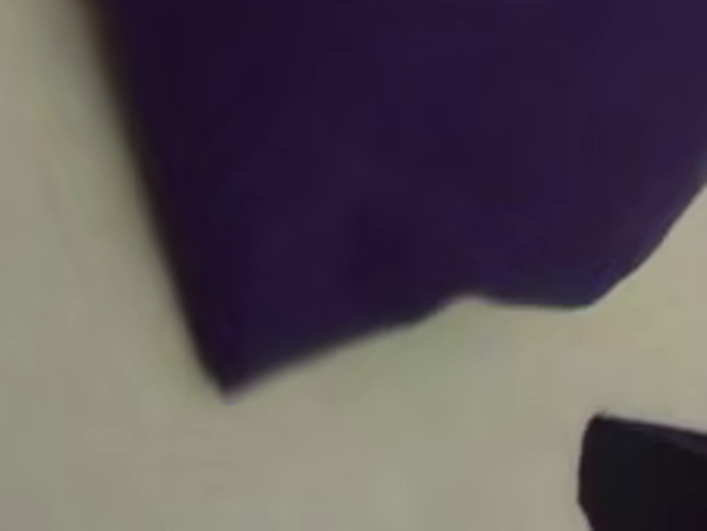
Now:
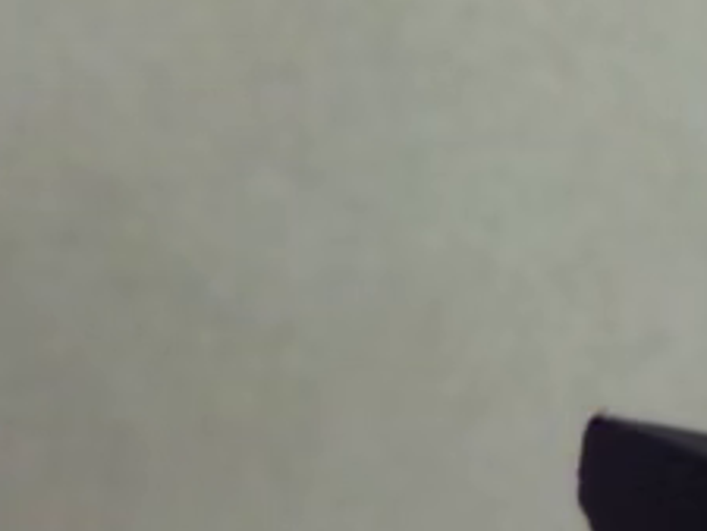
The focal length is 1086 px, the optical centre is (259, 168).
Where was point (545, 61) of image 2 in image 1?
[243, 488]
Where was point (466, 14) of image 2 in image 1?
[171, 464]
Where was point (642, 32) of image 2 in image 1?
[336, 433]
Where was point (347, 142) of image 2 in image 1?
out of view
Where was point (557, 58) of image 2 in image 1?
[255, 481]
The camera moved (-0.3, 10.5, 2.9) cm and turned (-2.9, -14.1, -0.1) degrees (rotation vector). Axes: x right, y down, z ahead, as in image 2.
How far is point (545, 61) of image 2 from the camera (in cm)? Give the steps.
In image 1: (243, 488)
Lens distortion: too large to triangulate
Depth ≈ 27.3 cm
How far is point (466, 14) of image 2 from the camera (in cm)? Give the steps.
In image 1: (171, 464)
Lens distortion: too large to triangulate
Depth ≈ 26.3 cm
